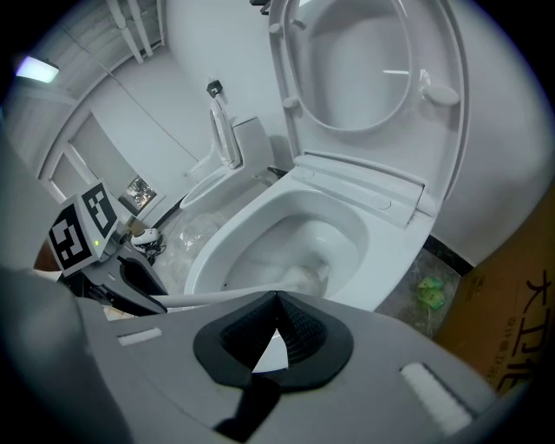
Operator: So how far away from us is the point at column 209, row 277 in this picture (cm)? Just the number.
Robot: 28.4
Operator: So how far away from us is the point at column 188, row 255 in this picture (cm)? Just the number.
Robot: 108.0
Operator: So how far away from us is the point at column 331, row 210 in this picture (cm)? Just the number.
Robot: 29.5
